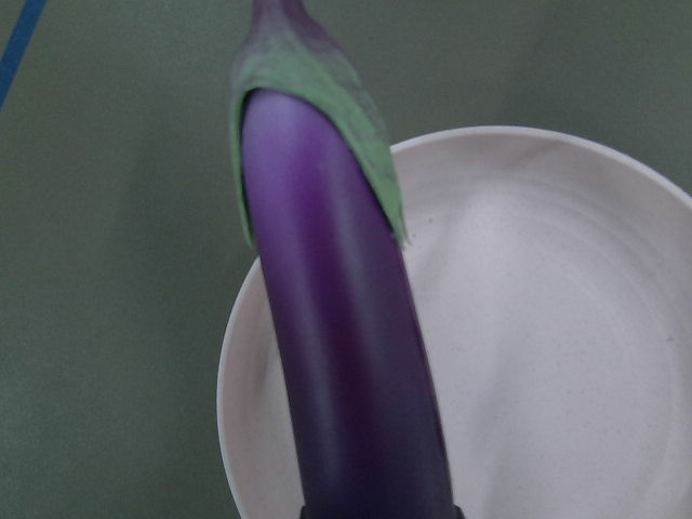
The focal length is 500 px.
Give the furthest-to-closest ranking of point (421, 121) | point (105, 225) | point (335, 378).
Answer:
point (105, 225) > point (421, 121) > point (335, 378)

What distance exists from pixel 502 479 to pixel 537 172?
0.404ft

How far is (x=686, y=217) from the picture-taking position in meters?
0.17

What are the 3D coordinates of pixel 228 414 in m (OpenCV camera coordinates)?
(-0.046, 0.060, 0.196)

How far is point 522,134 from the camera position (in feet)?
0.59

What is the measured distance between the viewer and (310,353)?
4.73 inches

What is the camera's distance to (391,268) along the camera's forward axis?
0.13 metres

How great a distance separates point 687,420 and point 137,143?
10.04 inches

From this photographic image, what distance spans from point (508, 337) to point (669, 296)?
0.198 feet

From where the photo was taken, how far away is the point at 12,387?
0.788ft

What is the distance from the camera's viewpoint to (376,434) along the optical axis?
0.389 feet

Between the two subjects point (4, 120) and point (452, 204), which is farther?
point (4, 120)

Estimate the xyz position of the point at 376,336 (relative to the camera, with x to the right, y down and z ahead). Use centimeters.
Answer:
(0.7, 1.8, 12.1)

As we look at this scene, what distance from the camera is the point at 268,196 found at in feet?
0.41

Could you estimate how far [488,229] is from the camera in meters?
0.20

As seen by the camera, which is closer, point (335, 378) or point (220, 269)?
point (335, 378)

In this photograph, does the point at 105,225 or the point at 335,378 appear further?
the point at 105,225

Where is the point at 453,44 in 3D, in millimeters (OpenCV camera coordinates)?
(45, -91, 211)

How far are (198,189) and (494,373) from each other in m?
0.15

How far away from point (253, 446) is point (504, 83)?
18.0 centimetres

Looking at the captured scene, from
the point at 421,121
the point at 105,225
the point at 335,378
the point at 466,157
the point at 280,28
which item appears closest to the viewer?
the point at 335,378

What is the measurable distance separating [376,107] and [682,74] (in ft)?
0.40

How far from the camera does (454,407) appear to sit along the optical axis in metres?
0.21
